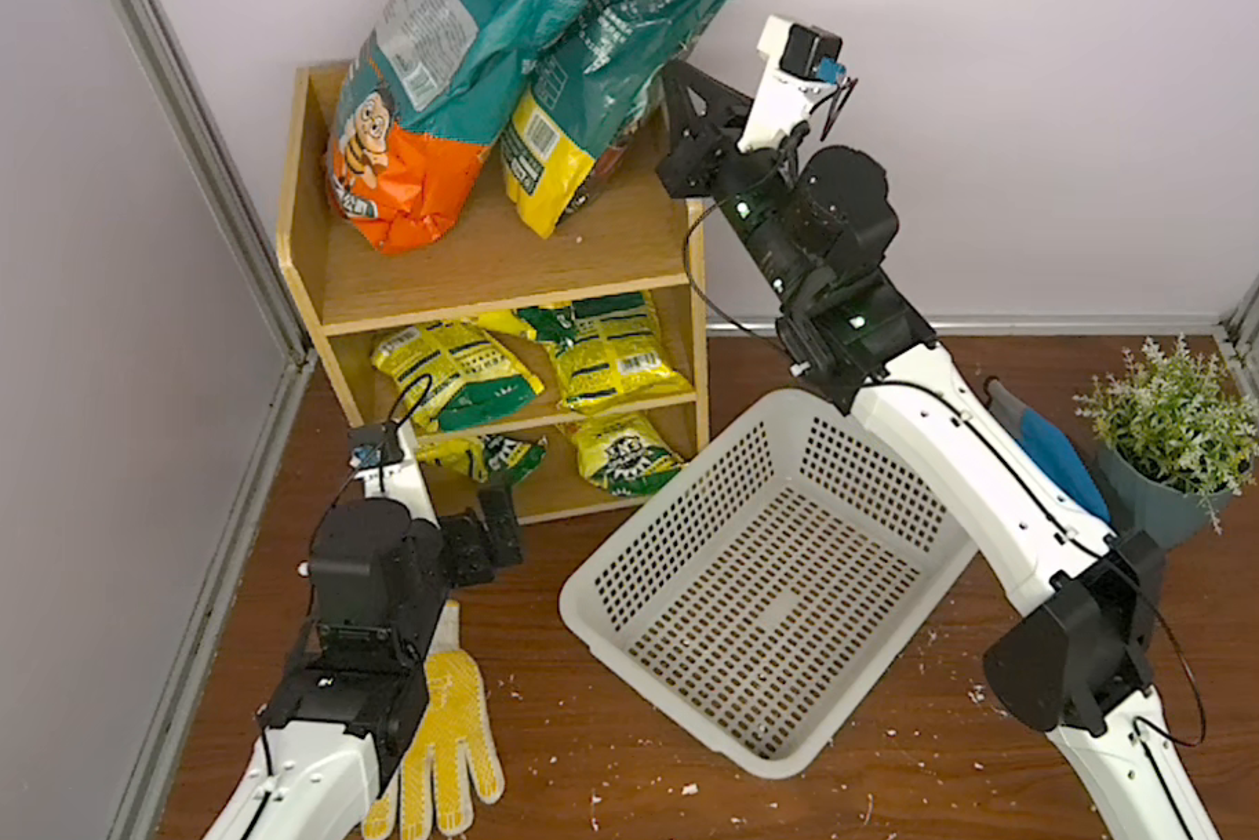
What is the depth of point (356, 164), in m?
0.793
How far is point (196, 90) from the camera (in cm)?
101.6
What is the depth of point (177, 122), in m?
1.008
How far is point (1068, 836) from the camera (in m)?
0.847
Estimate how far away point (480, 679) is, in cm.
94.1
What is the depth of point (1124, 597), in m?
0.640
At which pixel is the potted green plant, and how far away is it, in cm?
(1178, 437), 91.4 cm
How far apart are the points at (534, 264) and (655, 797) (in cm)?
47.5
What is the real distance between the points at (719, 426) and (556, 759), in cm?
34.6
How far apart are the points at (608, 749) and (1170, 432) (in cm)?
58.7
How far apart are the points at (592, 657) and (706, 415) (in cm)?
26.0
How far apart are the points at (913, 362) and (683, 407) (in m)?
0.332
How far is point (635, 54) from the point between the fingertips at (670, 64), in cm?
3.1
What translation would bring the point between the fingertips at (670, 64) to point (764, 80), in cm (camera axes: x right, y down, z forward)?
6.7, 3.5, -6.7
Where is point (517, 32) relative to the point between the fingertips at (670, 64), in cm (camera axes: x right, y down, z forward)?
-11.0, -1.4, -2.5
